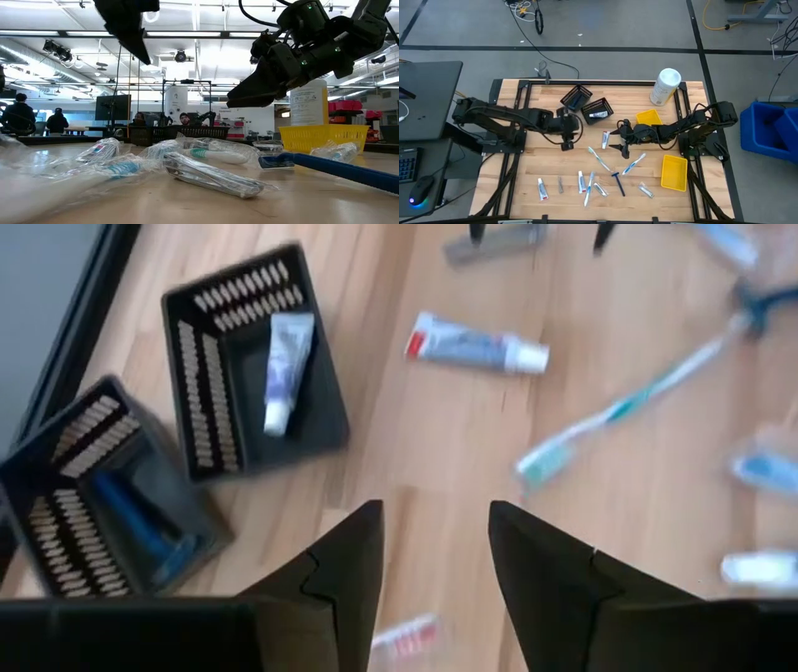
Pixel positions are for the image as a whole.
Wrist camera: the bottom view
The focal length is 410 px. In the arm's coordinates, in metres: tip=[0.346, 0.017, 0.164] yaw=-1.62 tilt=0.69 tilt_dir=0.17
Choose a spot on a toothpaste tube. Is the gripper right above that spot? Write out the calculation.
Toothpaste tube: pixel (288, 370)
Spot straight below the gripper: (463, 560)
Offset right in the picture ≈ -0.119 m
Offset up in the picture ≈ 0.133 m
Picture right, in the arm's axes = (cos(yaw), sin(yaw)) = (cos(-1.62), sin(-1.62)) = (-0.049, -0.999)
Picture up, in the arm's axes = (-sin(yaw), cos(yaw)) = (0.999, -0.049)
Move = offset right * picture right + offset up * picture up = -0.119 * (-0.049, -0.999) + 0.133 * (0.999, -0.049) = (0.139, 0.112) m
Target = tip + move = (0.346, 0.017) + (0.139, 0.112) = (0.485, 0.129) m
Length of the move = sqrt(0.139^2 + 0.112^2) = 0.179 m
Lined up (within 0.02 m)? 0.179 >= 0.02, so no
